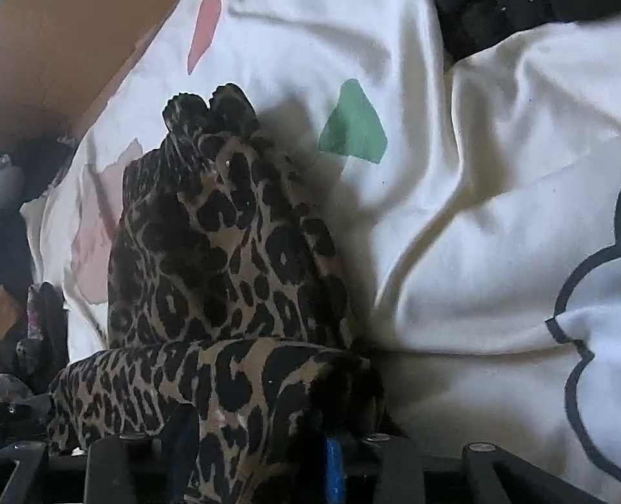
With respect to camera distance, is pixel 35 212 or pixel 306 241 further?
pixel 35 212

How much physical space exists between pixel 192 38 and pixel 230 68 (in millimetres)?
109

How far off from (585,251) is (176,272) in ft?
0.69

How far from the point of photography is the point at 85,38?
57.6cm

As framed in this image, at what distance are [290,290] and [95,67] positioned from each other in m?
0.63

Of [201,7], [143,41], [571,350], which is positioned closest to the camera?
[571,350]

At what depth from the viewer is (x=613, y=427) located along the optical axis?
11.0cm

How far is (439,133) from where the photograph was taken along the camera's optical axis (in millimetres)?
184

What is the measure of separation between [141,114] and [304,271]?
0.37 metres

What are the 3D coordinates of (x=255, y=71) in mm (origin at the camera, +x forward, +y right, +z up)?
(321, -36, 128)

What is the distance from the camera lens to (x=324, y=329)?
0.19 meters

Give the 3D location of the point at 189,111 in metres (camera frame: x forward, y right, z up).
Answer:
(0.277, -0.072, 0.087)

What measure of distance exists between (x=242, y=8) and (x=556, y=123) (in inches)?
10.99

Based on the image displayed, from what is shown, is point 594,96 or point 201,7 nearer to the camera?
point 594,96

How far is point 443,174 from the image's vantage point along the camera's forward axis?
0.18 metres

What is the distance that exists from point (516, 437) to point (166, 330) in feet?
0.64

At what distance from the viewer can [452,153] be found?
0.18 m

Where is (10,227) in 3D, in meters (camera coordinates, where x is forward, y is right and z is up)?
(0.776, -0.560, 0.058)

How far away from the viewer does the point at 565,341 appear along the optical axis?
14.1cm

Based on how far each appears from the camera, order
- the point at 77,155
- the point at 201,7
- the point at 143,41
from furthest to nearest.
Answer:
the point at 77,155 → the point at 143,41 → the point at 201,7

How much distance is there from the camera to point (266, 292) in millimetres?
223

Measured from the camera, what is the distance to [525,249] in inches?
5.85
